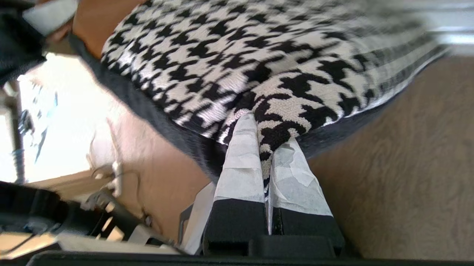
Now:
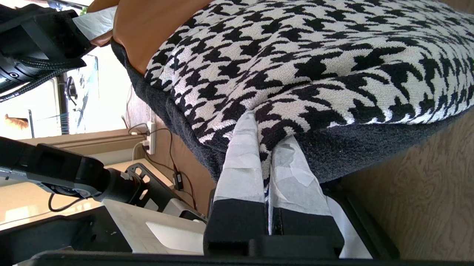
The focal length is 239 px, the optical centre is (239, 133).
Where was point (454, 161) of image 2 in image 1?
[401, 168]
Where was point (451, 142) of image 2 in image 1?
[396, 151]
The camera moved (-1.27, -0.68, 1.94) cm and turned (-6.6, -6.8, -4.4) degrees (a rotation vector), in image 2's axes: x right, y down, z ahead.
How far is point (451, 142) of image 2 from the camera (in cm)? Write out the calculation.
Match in image 1: (396, 151)
Lens distortion: small
With the camera's turn undone = (396, 151) rotated by (6.6, 6.8, 4.4) degrees = (438, 138)
Disparity in x = 438 - 451 = -13 px
Pixels from centre = 438 - 239 = 199 px
Depth = (focal length · move right - pixels from centre · move ahead) / disparity = (239 · (-1.27) - 199 · 1.94) / (-13) = (-303.53 - 386.06) / (-13) = -689.59 / (-13) = 53.0 cm
